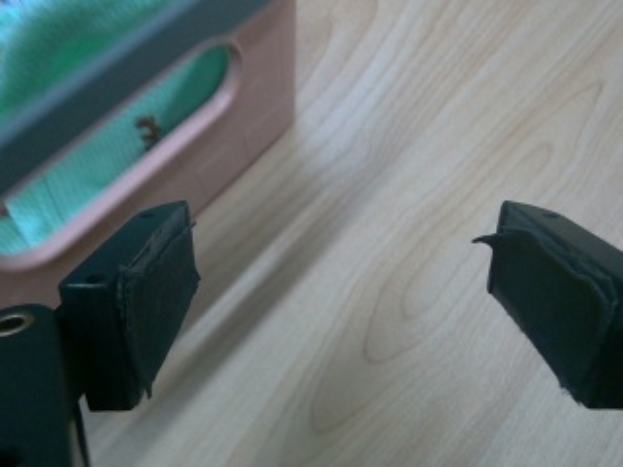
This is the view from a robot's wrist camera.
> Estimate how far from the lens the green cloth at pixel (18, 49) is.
125mm or so.
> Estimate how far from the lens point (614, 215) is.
174mm or so.
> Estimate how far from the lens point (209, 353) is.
157mm or so.
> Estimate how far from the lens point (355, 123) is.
197mm or so.
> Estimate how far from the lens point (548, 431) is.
142mm or so.
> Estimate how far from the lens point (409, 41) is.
218mm or so.
